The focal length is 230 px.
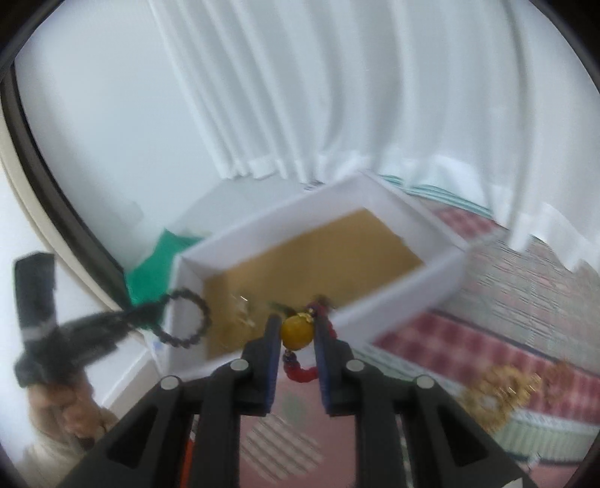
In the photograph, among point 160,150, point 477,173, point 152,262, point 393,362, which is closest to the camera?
point 393,362

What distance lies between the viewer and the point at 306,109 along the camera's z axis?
1.870 feet

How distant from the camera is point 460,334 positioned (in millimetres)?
266

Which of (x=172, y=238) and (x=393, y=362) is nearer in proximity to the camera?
(x=393, y=362)

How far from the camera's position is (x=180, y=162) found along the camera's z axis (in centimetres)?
87.1

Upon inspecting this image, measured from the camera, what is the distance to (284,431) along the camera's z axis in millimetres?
257

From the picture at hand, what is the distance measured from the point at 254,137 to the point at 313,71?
384 millimetres

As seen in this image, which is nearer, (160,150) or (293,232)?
(293,232)

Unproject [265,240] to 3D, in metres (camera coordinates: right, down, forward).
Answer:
(-0.070, -0.043, 0.520)

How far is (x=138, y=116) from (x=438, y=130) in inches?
41.48

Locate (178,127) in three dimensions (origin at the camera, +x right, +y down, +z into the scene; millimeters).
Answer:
(-518, -578, 796)

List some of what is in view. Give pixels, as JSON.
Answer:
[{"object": "red bead bracelet", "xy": [302, 372]}]

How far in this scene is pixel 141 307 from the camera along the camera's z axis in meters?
0.191

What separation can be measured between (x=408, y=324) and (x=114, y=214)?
3.475 feet

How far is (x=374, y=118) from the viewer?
1.481ft

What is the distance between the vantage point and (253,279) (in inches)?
19.23

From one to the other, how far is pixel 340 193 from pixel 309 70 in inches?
14.11

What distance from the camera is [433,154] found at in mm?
445
